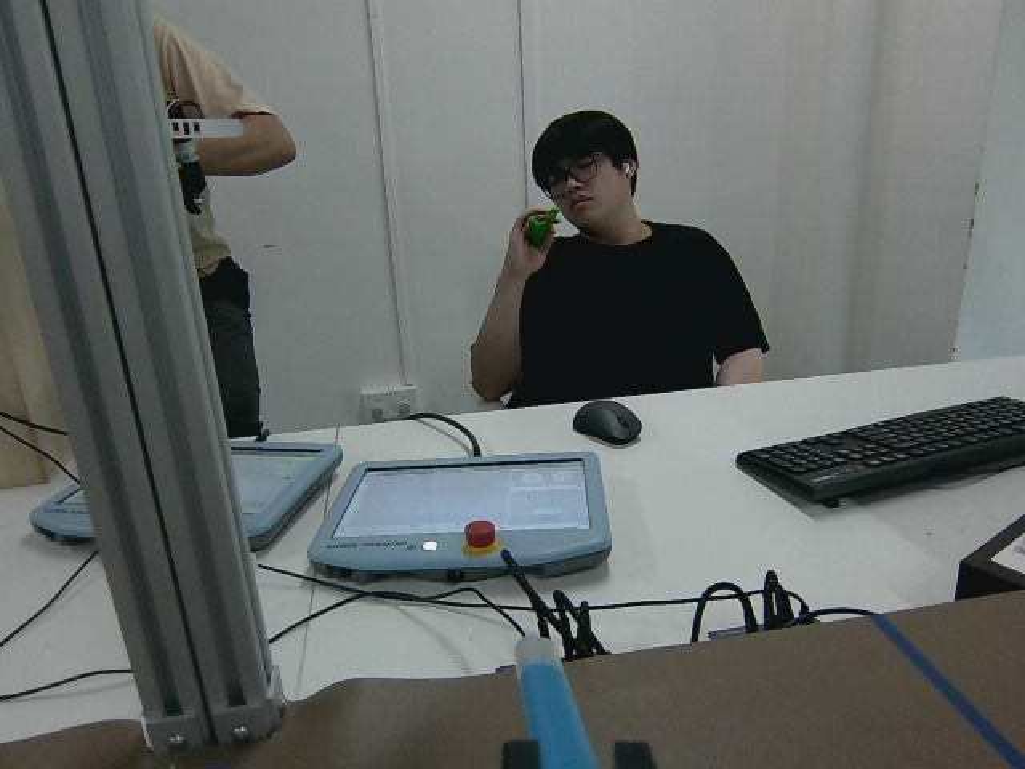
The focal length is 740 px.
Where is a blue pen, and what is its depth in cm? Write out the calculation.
Pixel: (553, 716)
Endpoints: (525, 715), (572, 698)
Size in pixels = sqrt((572 - 525)^2 + (715 - 698)^2) = 50 px
Real size: about 1.4 cm
Depth = focal length * real size / size in pixels = 740 * 1.4 / 50 = 20.7 cm
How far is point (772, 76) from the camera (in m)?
2.286
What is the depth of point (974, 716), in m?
0.394
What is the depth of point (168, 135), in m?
0.324
